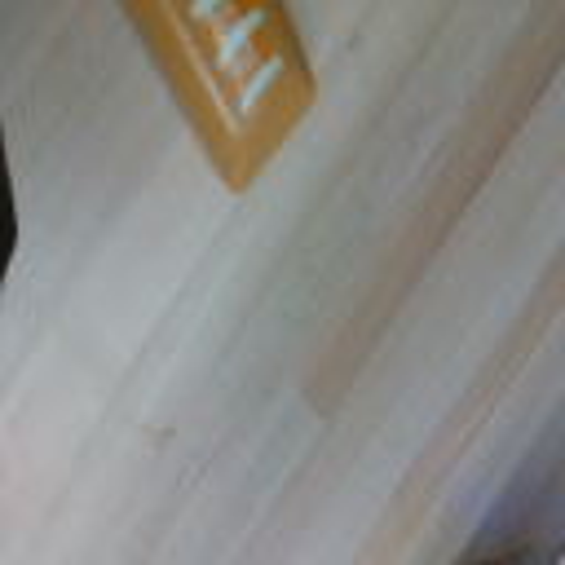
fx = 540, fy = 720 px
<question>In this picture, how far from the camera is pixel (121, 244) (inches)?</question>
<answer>Looks like 8.9 in.</answer>
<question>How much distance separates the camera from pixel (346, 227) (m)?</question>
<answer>The depth is 0.269 m.</answer>
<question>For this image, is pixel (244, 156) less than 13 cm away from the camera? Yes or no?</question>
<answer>No</answer>
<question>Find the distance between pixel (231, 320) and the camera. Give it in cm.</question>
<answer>Roughly 25.7 cm from the viewpoint.</answer>
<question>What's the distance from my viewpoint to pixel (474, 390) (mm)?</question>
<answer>Its depth is about 337 mm.</answer>
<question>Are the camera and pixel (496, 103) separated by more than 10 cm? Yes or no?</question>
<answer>Yes</answer>
